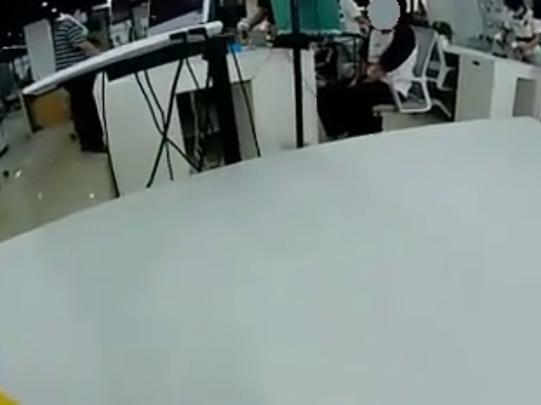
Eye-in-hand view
[INFO] direct distance the bench at (x=373, y=282)–the surface at (x=446, y=331) (cm): 6
[INFO] the bench at (x=373, y=282) depth (from camera) (cm): 25
[INFO] Euclidean distance the surface at (x=378, y=341) to the surface at (x=479, y=106) (cm): 328
[INFO] the surface at (x=126, y=331) → the surface at (x=439, y=7) length (cm): 565
[INFO] the surface at (x=479, y=106) observed depth (cm): 280
[INFO] the surface at (x=378, y=341) depth (from camera) (cm): 20
[INFO] the surface at (x=289, y=270)/the surface at (x=439, y=7) closer to camera: surface at (x=289, y=270)
